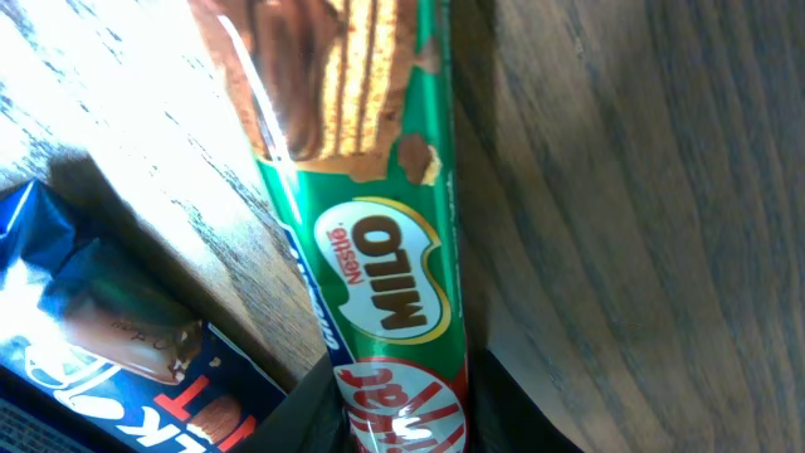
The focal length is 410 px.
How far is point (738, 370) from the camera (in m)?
0.100
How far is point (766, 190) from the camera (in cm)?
7.4
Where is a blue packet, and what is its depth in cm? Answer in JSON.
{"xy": [105, 344], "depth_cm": 6.8}
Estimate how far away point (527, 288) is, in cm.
8.6
